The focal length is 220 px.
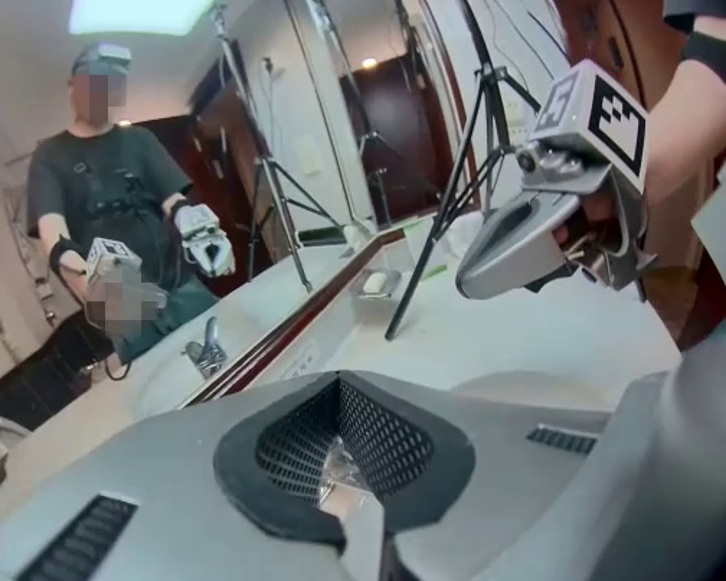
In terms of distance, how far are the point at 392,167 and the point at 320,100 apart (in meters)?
0.404

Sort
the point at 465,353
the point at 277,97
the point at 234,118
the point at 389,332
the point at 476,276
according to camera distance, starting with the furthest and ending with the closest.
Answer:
1. the point at 234,118
2. the point at 277,97
3. the point at 389,332
4. the point at 465,353
5. the point at 476,276

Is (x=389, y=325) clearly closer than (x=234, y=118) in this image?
Yes

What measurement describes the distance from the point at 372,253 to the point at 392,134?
49.5 centimetres

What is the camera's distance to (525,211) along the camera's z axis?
0.159 meters

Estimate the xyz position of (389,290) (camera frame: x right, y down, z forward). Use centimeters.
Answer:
(5.1, 0.0, 41.4)

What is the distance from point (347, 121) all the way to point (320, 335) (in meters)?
0.776

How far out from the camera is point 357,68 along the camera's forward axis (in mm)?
554

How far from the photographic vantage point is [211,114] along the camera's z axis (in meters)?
1.006

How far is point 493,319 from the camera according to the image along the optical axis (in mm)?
394

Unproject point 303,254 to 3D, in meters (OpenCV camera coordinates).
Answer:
(-0.277, -0.166, 0.968)

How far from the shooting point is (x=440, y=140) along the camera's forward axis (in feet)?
2.116

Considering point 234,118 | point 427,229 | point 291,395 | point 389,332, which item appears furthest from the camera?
point 234,118

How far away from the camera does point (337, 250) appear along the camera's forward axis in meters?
0.895

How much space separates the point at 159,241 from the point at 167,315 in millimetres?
248

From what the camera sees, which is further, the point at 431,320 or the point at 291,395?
the point at 431,320

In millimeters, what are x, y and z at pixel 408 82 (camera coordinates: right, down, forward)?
(184, -718, 559)

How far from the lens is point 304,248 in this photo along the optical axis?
104.9 cm

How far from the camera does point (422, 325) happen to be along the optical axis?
0.431 meters

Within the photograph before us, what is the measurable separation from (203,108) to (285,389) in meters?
1.962

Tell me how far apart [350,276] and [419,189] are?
1.684 ft

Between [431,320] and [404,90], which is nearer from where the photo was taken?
[431,320]

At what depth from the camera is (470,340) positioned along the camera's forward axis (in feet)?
1.202
